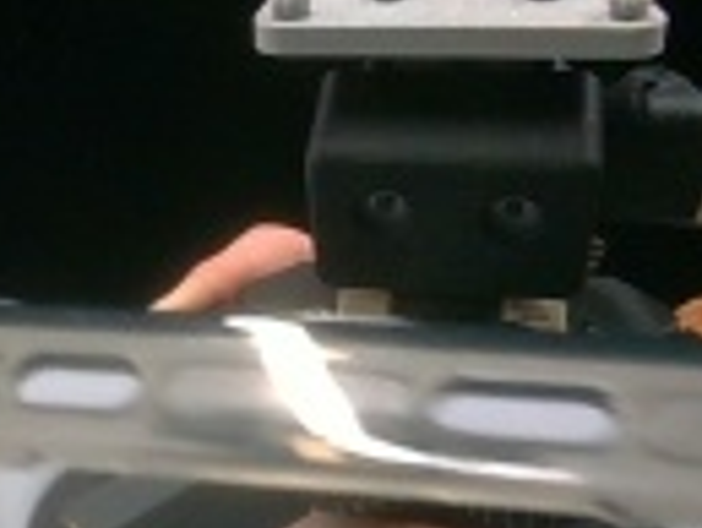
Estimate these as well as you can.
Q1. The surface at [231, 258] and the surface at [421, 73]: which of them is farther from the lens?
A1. surface at [231, 258]

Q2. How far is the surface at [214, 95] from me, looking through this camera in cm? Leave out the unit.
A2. 113.8

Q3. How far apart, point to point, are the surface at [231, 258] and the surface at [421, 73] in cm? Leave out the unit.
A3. 6.4

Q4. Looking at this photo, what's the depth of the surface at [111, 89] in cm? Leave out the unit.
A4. 114.4

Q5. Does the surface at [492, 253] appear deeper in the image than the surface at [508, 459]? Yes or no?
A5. Yes

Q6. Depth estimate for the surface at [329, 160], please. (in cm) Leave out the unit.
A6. 18.3

